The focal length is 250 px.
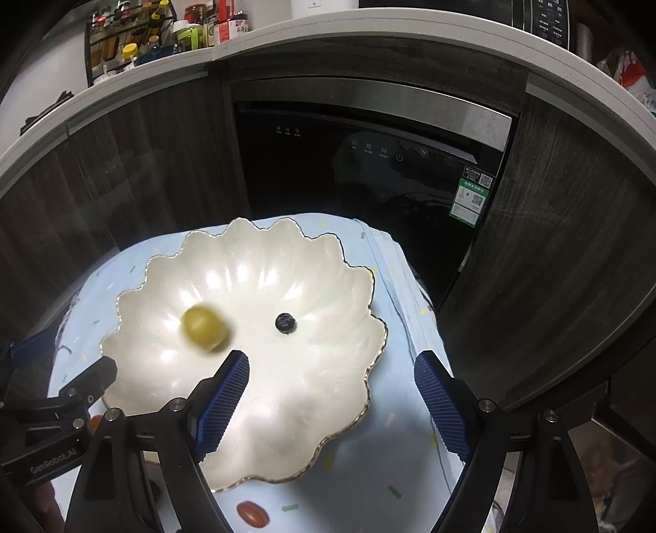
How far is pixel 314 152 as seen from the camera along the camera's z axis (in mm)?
434

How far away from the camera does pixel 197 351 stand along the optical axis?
0.806 ft

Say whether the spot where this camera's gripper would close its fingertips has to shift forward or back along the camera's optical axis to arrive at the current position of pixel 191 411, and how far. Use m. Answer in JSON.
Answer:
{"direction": "back", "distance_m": 0.061}

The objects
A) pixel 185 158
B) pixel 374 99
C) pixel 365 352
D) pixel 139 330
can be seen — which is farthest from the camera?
pixel 185 158

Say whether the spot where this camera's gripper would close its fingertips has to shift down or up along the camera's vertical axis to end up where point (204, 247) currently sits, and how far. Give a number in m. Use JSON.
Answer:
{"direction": "up", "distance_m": 0.083}

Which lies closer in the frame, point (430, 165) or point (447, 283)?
point (430, 165)

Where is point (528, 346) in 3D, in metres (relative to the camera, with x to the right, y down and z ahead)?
(0.364, 0.114, 0.350)

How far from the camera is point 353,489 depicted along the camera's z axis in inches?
6.38

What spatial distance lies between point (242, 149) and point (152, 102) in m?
0.282

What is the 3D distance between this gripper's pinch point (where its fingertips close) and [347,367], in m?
0.094

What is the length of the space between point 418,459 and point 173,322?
11.87 inches

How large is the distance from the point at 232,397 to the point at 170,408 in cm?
3.0

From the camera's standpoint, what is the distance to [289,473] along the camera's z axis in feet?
0.409

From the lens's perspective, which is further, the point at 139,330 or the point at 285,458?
the point at 139,330

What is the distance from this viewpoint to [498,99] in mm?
184

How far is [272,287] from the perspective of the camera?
0.964 ft

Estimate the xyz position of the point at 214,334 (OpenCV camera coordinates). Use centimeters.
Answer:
(-11.5, 5.0, 23.0)

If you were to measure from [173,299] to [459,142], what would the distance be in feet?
1.364

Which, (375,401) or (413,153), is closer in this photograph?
(375,401)

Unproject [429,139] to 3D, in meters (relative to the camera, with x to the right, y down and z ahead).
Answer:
(0.136, -0.198, 0.287)

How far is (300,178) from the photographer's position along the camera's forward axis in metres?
0.507

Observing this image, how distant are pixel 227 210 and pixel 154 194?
24.5cm

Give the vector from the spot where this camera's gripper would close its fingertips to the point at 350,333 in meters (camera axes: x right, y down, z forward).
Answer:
(0.018, 0.009, 0.104)

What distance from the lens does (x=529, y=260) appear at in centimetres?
27.9

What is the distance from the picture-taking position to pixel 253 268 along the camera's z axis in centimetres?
29.8

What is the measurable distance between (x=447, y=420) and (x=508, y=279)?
0.344 m

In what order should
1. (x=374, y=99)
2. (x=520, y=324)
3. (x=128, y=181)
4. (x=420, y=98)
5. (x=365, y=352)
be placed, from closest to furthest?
(x=365, y=352) → (x=420, y=98) → (x=374, y=99) → (x=520, y=324) → (x=128, y=181)
